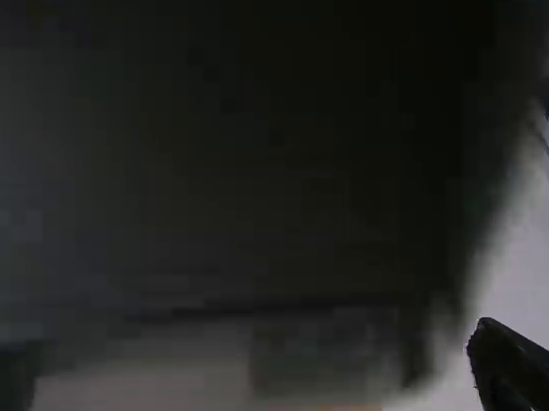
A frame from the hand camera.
[request] Which is further off, point (478, 340) or point (470, 387)?
[reply] Point (470, 387)
[request] Which is further off, point (512, 315) or point (539, 168)?
[reply] Point (539, 168)
[request] Which is further off, point (480, 277) or point (547, 393)?
[reply] Point (480, 277)
[request] Please report the distance between the lens and point (454, 410). Use centimetres.
[reply] Roughly 25.4 cm
